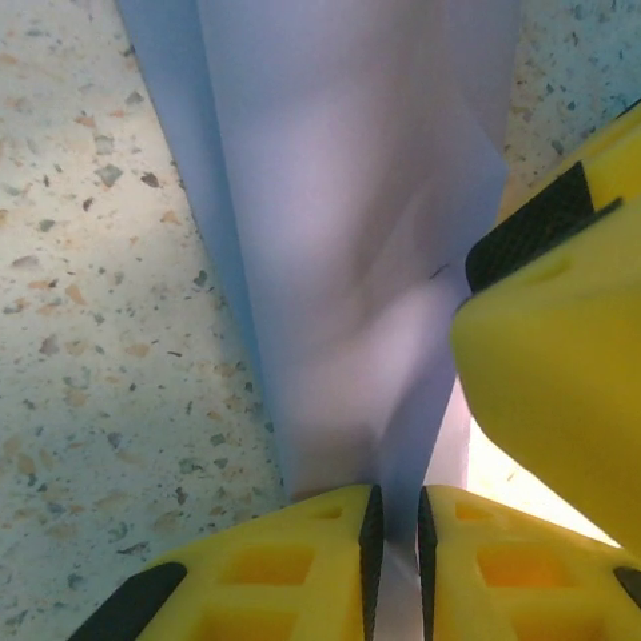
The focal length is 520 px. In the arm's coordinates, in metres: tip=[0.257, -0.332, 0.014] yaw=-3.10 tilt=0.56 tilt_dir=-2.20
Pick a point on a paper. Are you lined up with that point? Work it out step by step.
Paper: at (333, 127)
Where the gripper would land: (394, 506)
Gap right in the image ≈ -0.012 m
Gap up in the image ≈ 0.067 m
Image right, in the arm's axes = (cos(yaw), sin(yaw)) = (cos(-3.10), sin(-3.10)) = (-0.999, -0.042)
Image up, in the arm's axes = (-sin(yaw), cos(yaw)) = (0.042, -0.999)
Move = gap right × image right + gap up × image up = -0.012 × (-0.999, -0.042) + 0.067 × (0.042, -0.999) = (0.015, -0.066) m
Target = tip + move = (0.257, -0.332) + (0.015, -0.066) = (0.272, -0.398) m
Length of the move = √(0.015² + (-0.066)²) = 0.068 m
Lined up (within 0.02 m)? 0.068 ≥ 0.02, so no
